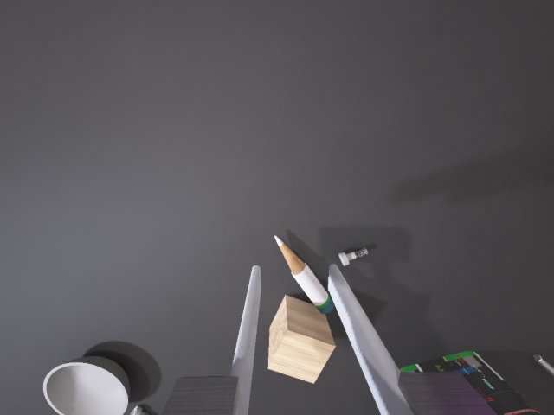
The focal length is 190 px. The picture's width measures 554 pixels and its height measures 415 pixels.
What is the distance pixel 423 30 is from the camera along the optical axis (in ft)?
0.465

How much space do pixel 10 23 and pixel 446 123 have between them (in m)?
0.334

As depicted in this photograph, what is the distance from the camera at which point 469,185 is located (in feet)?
0.548

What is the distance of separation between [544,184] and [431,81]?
13.6 cm

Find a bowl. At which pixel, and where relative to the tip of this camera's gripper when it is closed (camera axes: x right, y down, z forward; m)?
(87,387), offset (-0.214, 0.158, 0.106)

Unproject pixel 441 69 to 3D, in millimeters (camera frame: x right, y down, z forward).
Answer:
(125, -105, 147)

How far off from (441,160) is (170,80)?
226mm

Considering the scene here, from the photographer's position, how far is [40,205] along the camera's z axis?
0.170m

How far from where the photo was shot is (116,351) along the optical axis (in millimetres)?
206

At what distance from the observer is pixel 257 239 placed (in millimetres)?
178

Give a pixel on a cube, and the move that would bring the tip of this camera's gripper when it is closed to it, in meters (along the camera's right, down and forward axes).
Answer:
(299, 340), offset (0.009, 0.067, 0.048)

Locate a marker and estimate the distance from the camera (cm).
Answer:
[307,280], 16.9 cm

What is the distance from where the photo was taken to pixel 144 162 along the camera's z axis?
6.39 inches

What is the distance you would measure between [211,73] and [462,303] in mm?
309

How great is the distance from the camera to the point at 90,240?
0.178 meters

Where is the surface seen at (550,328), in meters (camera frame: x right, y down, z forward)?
(0.281, 0.125, 0.200)

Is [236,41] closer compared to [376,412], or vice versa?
[236,41]

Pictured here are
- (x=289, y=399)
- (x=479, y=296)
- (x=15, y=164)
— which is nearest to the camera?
(x=15, y=164)

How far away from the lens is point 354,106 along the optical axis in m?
0.153

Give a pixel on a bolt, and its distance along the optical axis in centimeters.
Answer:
(351,256), 17.3 centimeters
